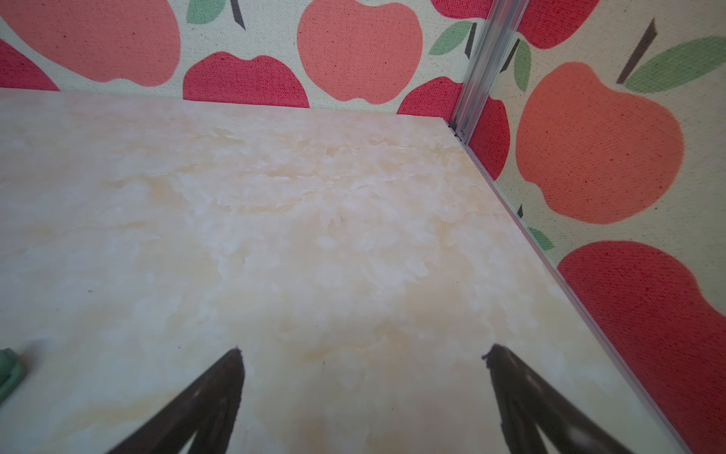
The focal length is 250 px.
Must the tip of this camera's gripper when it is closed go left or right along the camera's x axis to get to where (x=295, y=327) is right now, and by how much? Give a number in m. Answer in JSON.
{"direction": "left", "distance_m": 0.047}

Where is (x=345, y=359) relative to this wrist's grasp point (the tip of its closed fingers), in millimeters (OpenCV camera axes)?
(-13, 35, 68)

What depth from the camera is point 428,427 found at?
14.5cm

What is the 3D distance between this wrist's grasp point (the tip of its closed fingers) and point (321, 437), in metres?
0.077

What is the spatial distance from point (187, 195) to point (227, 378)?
20.6 centimetres

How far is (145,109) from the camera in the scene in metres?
0.318

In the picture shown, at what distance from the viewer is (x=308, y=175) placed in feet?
0.919

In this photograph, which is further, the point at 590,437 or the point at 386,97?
the point at 386,97

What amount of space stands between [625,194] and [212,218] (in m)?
0.377

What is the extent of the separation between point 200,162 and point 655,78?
429 millimetres

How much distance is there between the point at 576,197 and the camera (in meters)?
0.281

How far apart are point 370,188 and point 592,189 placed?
9.10 inches

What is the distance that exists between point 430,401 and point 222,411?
12.1cm

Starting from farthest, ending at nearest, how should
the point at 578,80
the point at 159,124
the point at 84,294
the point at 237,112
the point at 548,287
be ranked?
1. the point at 237,112
2. the point at 159,124
3. the point at 578,80
4. the point at 548,287
5. the point at 84,294

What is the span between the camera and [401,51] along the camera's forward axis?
0.392 meters

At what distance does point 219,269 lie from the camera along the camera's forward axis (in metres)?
0.191

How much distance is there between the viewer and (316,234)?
0.227 m

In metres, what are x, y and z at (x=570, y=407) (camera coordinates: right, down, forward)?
(0.052, 0.046, 0.065)

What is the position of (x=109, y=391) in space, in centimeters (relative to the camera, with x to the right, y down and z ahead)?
(-13.7, 8.8, 13.6)

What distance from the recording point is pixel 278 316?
0.174 m

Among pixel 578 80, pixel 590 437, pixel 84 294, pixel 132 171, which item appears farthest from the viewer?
pixel 578 80

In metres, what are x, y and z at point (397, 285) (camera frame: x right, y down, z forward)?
(0.025, 0.052, 0.203)

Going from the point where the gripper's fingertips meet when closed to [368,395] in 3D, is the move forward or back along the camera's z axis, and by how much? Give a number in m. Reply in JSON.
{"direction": "forward", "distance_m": 0.057}

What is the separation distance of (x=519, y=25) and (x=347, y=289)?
1.362 feet

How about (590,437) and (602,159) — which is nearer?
(590,437)

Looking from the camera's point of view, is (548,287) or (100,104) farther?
(100,104)

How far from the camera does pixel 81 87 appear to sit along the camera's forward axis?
1.166ft
